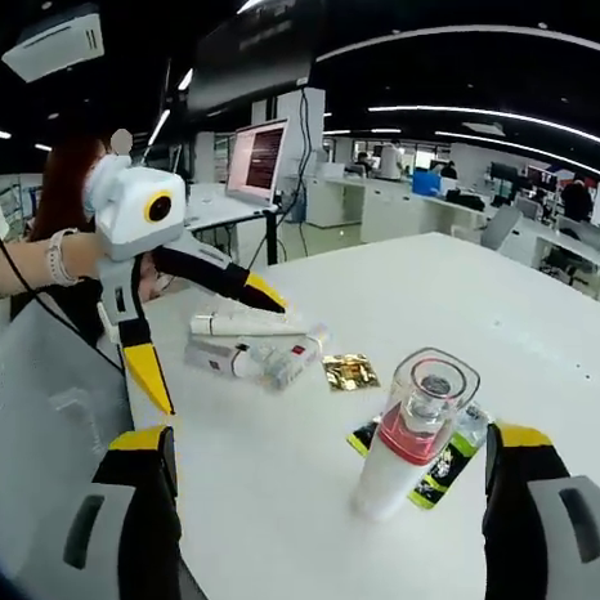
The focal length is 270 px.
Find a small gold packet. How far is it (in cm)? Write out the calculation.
Position in the image: (350, 372)
Opposite edges: (326, 373), (373, 370)
Apparent span = √((373 − 326)² + (373 − 370)²) = 47 px
Real span ≈ 6.2 cm
Depth = focal length × real span ÷ apparent span = 270 × 6.2 ÷ 47 = 35.6 cm
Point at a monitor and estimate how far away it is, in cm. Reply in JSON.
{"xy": [259, 143], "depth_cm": 65.2}
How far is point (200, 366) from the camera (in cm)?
34.0
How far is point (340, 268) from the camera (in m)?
0.66
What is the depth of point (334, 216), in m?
3.75
